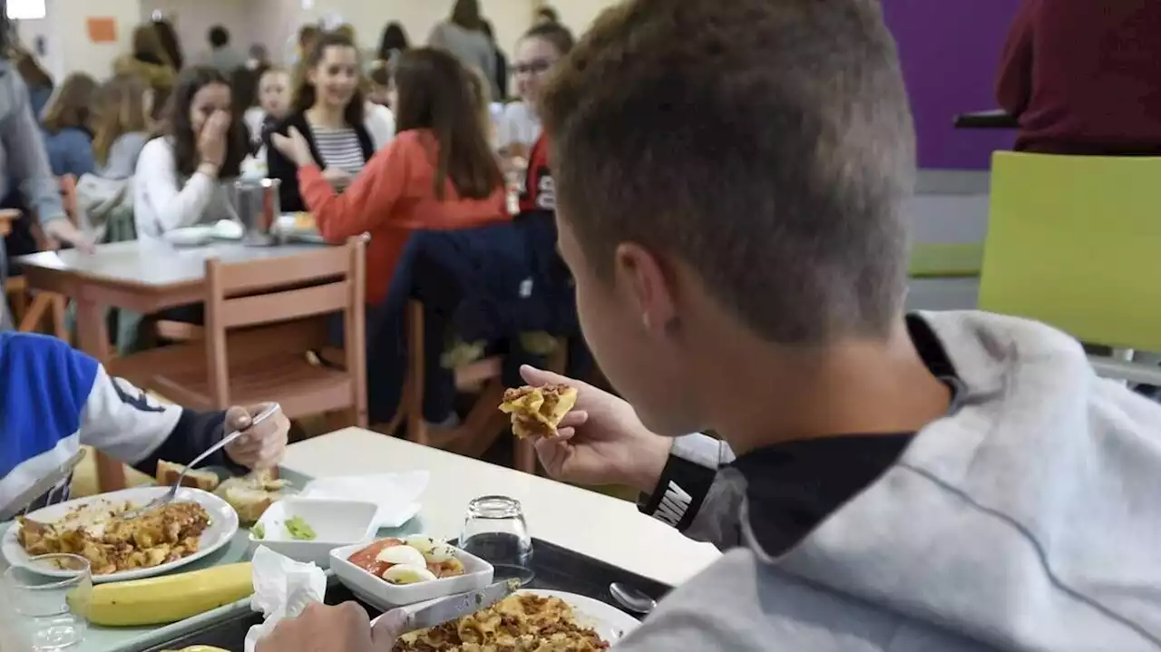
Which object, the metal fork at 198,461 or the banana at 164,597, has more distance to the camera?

the metal fork

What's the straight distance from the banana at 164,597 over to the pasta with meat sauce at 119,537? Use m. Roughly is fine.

0.15 m

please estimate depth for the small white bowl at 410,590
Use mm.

1424 mm

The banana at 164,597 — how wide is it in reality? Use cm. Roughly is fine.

4 cm

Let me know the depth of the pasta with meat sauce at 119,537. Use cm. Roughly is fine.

154 cm

